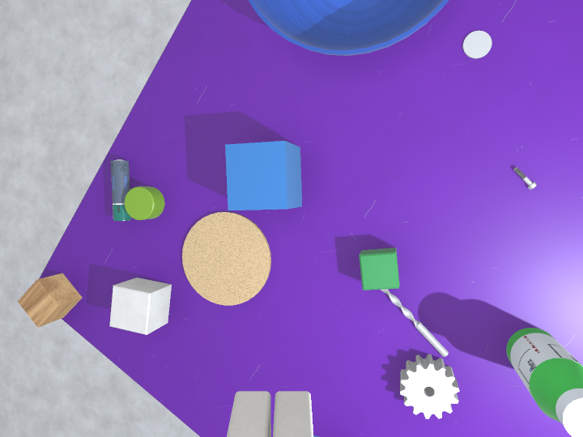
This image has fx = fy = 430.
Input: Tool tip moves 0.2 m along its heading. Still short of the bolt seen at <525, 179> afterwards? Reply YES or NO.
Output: YES
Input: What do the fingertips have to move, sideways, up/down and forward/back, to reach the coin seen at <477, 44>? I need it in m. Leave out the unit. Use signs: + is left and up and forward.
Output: [-0.169, 0.133, 0.319]
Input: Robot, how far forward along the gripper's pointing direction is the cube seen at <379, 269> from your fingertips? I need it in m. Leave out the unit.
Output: 0.276
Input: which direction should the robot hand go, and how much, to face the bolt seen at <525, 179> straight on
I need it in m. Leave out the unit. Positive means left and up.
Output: [-0.209, 0.018]
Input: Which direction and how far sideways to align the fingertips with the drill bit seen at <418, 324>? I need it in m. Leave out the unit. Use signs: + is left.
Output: -0.123
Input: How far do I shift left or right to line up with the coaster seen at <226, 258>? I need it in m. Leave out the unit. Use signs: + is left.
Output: 0.064
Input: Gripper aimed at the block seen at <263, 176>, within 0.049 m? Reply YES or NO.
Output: YES
